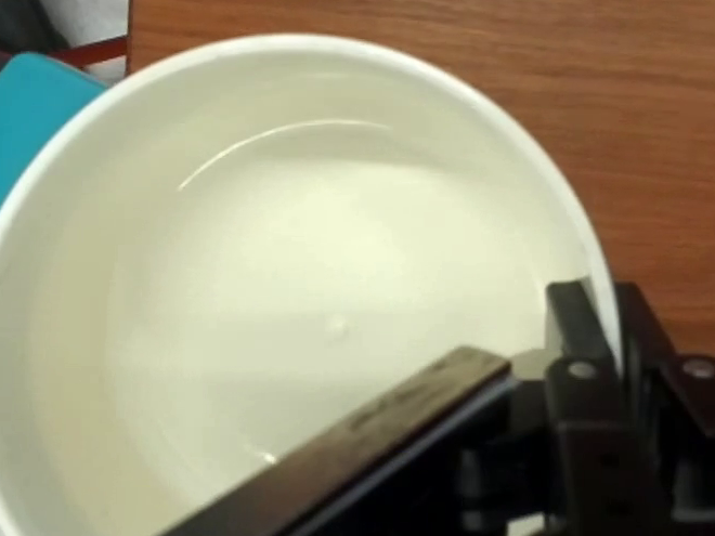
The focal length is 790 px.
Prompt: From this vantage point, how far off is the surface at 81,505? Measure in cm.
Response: approximately 17.9 cm

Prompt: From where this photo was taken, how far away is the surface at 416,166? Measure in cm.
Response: approximately 18.0 cm

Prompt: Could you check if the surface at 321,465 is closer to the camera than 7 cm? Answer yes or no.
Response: no

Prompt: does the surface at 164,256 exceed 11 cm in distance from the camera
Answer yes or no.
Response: yes

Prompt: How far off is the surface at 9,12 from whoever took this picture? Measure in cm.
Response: approximately 89.1 cm

